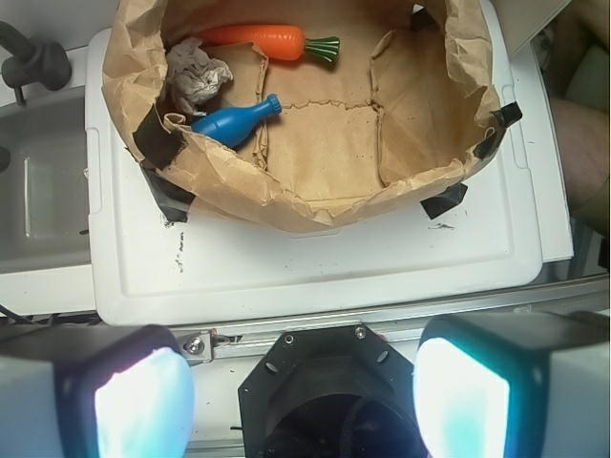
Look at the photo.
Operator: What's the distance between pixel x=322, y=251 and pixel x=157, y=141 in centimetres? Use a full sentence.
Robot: A straight line from pixel x=322, y=251 to pixel x=157, y=141 would be 16.6 centimeters long.
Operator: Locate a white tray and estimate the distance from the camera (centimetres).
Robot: x=315, y=268, 28.4 centimeters
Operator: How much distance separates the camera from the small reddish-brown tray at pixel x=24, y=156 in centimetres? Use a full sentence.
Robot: I can't spot any small reddish-brown tray.
